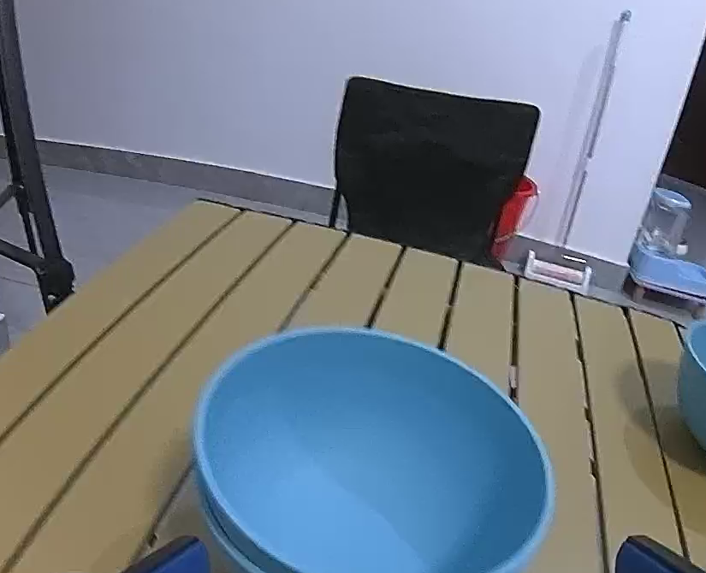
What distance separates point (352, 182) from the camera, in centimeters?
Estimated at 106.6 centimeters.
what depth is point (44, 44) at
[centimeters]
Depth: 203.2 centimeters.
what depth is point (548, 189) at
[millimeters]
Point (548, 189) sits about 1853 millimeters away.
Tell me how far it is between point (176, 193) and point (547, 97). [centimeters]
About 121.3 centimeters, straight-line.
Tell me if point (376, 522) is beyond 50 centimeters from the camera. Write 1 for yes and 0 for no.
0
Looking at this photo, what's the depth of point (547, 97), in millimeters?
It's roughly 1742 millimeters from the lens.
